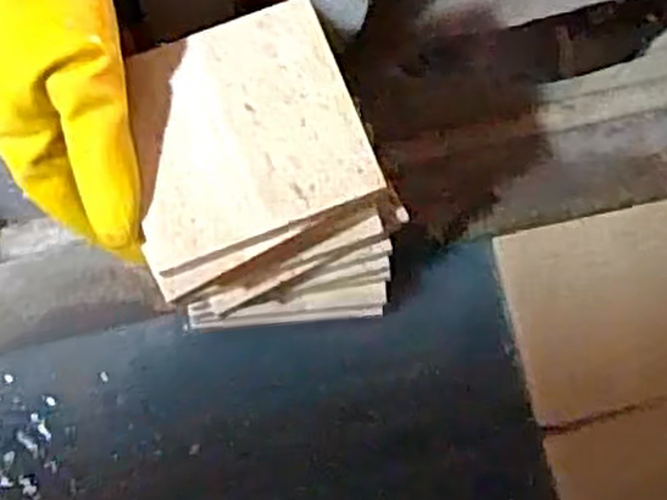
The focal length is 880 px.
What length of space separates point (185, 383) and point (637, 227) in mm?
247

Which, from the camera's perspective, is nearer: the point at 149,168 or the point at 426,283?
the point at 149,168

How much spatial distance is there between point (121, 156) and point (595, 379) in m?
0.252

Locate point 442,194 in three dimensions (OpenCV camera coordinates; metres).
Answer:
(0.059, -0.030, 0.473)

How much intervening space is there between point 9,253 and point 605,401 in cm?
31.9

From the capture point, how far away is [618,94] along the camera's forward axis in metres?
0.475

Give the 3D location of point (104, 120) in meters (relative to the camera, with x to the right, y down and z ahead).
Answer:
(-0.090, -0.052, 0.351)

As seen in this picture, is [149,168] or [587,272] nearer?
[149,168]

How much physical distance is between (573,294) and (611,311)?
2.1 cm

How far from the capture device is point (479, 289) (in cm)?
45.6

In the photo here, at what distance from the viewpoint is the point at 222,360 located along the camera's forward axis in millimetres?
468

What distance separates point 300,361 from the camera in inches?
18.40

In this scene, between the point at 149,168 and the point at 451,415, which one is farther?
the point at 451,415

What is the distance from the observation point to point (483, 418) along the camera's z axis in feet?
1.445

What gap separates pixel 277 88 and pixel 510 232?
15.6 centimetres

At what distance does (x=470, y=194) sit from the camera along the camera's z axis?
18.49 inches

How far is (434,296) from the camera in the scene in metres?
0.464

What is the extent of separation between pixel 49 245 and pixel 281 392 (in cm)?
14.5

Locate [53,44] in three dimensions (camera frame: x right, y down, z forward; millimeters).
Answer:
(-107, -79, 341)

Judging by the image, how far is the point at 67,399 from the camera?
1.515ft

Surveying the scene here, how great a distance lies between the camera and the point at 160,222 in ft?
1.185
